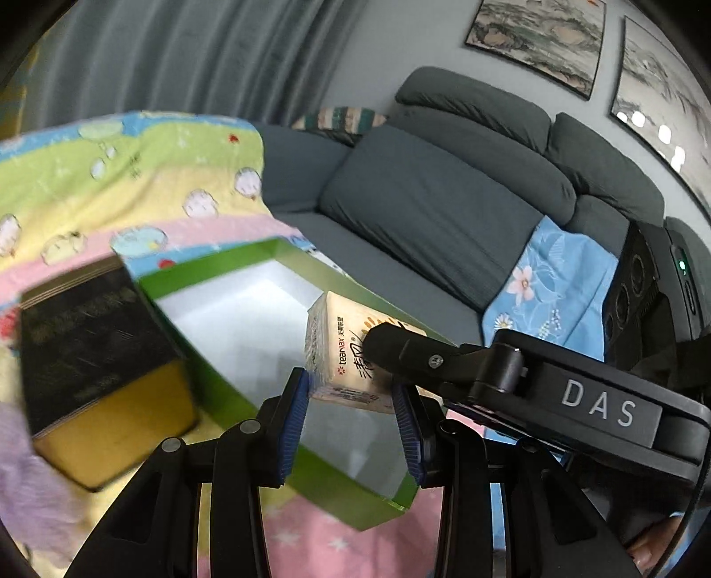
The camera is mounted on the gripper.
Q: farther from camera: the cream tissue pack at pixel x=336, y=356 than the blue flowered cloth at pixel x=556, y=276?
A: No
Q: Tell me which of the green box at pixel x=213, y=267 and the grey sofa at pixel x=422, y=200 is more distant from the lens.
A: The grey sofa
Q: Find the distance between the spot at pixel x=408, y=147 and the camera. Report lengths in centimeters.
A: 67 centimeters
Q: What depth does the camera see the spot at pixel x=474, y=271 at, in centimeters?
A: 57 centimeters
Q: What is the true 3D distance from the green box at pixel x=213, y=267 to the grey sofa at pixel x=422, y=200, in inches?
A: 21 inches
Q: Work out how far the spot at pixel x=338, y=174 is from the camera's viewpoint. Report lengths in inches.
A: 28 inches
